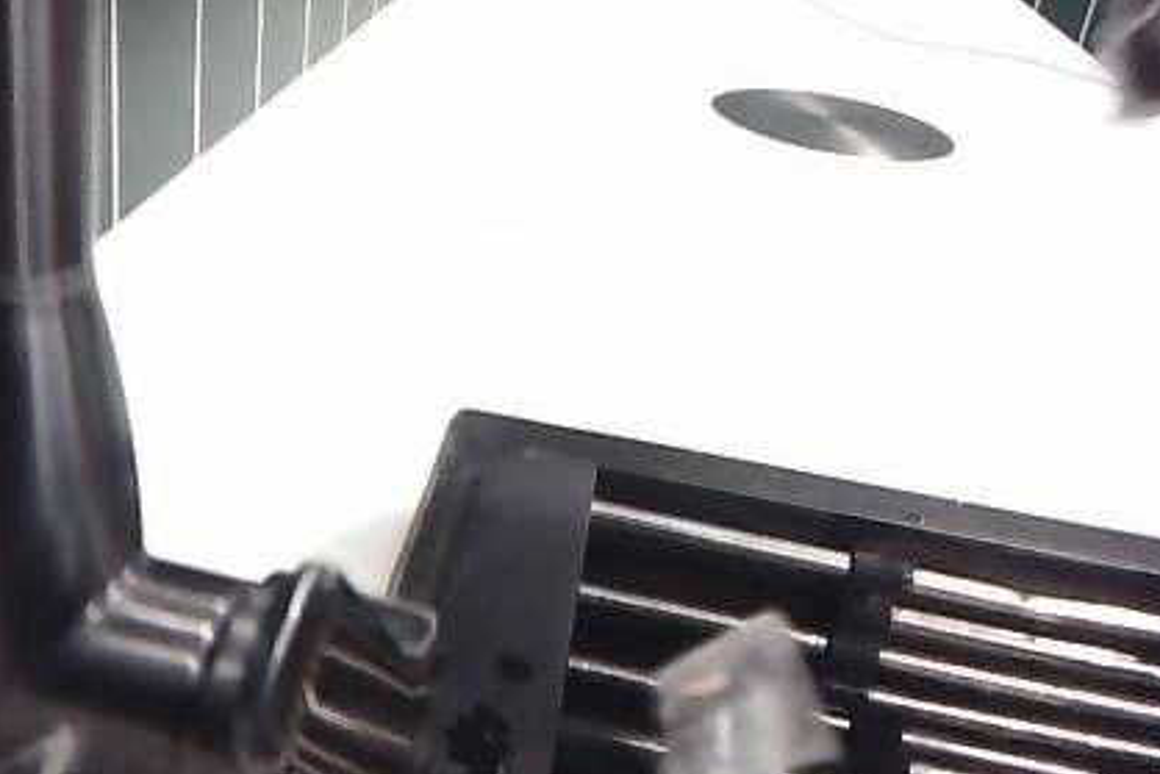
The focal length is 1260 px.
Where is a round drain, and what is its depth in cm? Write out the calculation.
Position in the image: (808, 120)
Edges: (714, 100), (954, 148)
Size in pixels = sqrt((954 - 714)^2 + (148 - 100)^2) = 245 px
Real size: about 16.8 cm
Distance from the camera = focal length * real size / size in pixels = 1260 * 16.8 / 245 = 86.4 cm
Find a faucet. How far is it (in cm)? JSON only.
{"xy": [87, 675], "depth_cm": 19.8}
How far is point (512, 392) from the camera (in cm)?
48.0
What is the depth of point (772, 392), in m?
0.507
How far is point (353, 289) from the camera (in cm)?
54.9
